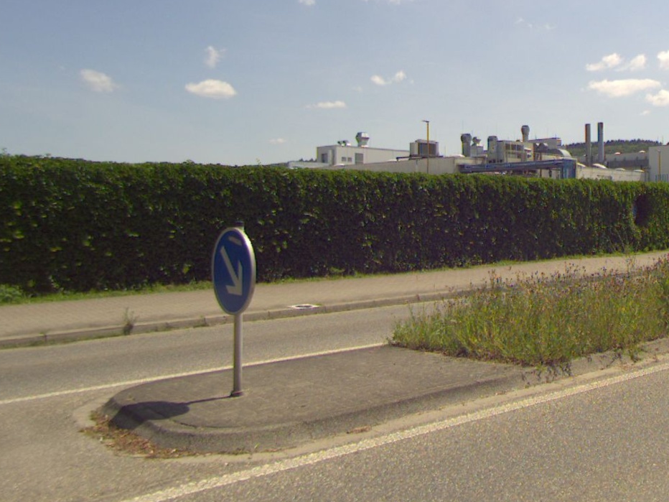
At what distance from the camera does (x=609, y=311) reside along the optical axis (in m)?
6.76

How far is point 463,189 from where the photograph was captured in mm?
18238

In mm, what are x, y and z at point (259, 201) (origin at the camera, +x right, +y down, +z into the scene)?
(-1486, -1003, 15293)

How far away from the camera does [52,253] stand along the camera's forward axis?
13613 millimetres

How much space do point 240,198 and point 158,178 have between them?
165 centimetres

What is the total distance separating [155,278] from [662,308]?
9.77 meters

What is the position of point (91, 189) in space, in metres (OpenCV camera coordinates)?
(-4.21, -1.10, 13.66)

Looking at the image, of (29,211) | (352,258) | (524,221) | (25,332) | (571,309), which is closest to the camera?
(571,309)

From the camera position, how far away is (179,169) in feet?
47.5

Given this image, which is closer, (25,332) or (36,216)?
(25,332)

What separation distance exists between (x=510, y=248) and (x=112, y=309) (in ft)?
37.9

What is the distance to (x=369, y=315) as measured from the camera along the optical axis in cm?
1074

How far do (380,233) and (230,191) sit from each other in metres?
3.83

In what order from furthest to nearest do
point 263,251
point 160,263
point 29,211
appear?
point 263,251 > point 160,263 > point 29,211

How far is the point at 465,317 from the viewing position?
6.77m

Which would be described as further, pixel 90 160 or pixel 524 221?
pixel 524 221

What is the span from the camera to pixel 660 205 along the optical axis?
2462cm

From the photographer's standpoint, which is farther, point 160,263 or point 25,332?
point 160,263

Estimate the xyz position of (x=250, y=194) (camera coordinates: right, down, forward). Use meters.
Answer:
(-1.66, -1.14, 15.17)

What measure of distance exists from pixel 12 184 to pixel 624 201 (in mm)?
18309

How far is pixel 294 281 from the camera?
47.7ft

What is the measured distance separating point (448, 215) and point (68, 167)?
8753 mm

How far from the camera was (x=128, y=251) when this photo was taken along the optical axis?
14163 millimetres
